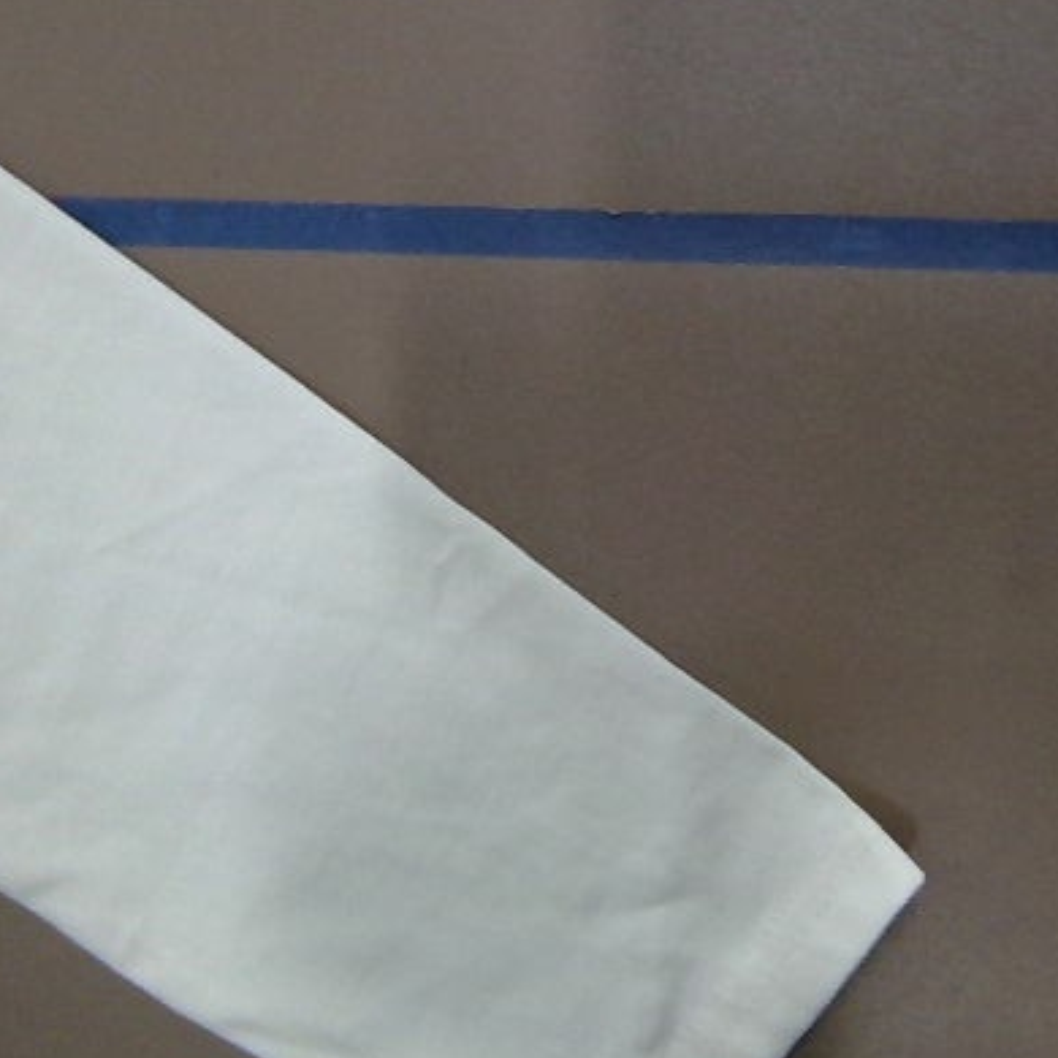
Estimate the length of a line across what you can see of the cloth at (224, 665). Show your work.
True span ≈ 12.7 cm
Endpoints: (45, 914), (381, 448)
Apparent span = √((381 − 45)² + (914 − 448)²) = 575 px
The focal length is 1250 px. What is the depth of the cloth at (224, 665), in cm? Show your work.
Depth = focal length × true span / apparent span = 1250 × 12.7 / 575 = 27.6 cm
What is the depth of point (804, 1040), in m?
0.26
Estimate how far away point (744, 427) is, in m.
0.26
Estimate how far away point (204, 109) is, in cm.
26.4
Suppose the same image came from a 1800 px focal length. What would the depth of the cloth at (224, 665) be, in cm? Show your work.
Depth = focal length × true span / apparent span = 1800 × 12.7 / 575 = 39.8 cm
